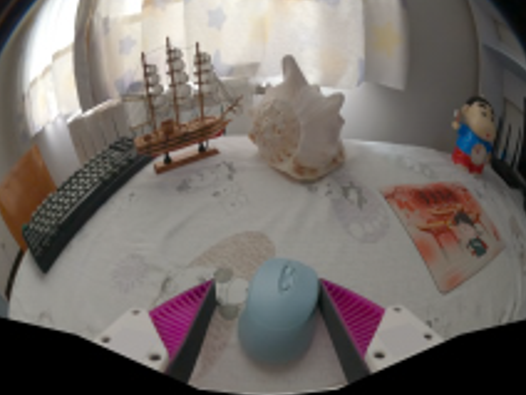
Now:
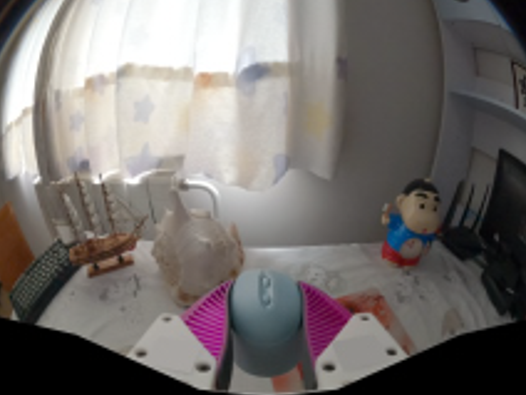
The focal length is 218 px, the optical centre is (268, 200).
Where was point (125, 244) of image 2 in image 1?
[213, 126]
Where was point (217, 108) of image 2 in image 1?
[300, 14]
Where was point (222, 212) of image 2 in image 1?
hidden
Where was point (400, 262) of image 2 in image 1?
[470, 167]
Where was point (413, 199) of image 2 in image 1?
[476, 108]
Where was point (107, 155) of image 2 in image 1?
hidden
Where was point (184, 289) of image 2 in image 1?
[301, 160]
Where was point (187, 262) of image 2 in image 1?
[310, 122]
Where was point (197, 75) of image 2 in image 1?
out of view
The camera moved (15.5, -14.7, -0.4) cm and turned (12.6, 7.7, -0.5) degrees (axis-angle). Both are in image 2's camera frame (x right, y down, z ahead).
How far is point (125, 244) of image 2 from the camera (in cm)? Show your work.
Match in image 1: (213, 126)
Lens distortion: too large to triangulate
Estimated depth ≈ 38.1 cm
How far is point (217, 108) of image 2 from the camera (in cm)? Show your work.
Match in image 1: (300, 14)
Lens distortion: too large to triangulate
Estimated depth ≈ 50.2 cm
